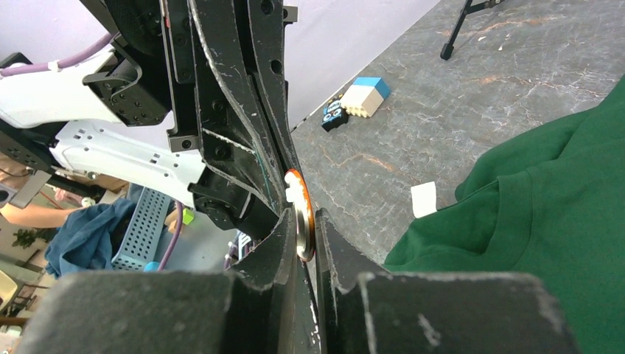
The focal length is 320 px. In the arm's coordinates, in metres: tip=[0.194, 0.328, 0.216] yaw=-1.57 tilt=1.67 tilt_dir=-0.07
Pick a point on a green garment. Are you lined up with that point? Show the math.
Green garment: pixel (534, 221)
Spot straight below the gripper: (463, 340)
Offset right in the picture ≈ 0.089 m
Offset up in the picture ≈ 0.059 m
Picture right, in the arm's axes = (cos(yaw), sin(yaw)) = (cos(-1.57), sin(-1.57)) = (0.001, -1.000)
Picture up, in the arm's axes = (-sin(yaw), cos(yaw)) = (1.000, 0.001)
Move = offset right × picture right + offset up × picture up = 0.089 × (0.001, -1.000) + 0.059 × (1.000, 0.001) = (0.059, -0.089) m
Goal = tip + move = (0.194, 0.328) + (0.059, -0.089) = (0.253, 0.239) m
Distance to move = √(0.059² + (-0.089)²) = 0.107 m
Lined up (within 0.02 m)? 0.107 ≥ 0.02, so no
